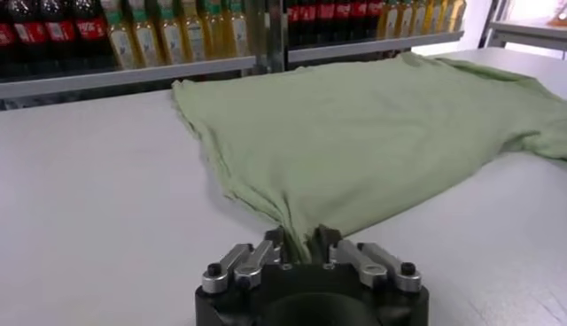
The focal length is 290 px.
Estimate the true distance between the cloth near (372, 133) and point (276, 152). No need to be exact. They're about 12 cm apart.
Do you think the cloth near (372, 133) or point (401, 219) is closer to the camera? Point (401, 219) is closer.
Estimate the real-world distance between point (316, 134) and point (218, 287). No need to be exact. It's about 22 cm.
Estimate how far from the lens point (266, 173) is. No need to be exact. That's 28 cm.
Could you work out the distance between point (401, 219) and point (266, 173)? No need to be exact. I'd say 13 cm.
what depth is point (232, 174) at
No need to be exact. Looks like 28 cm.
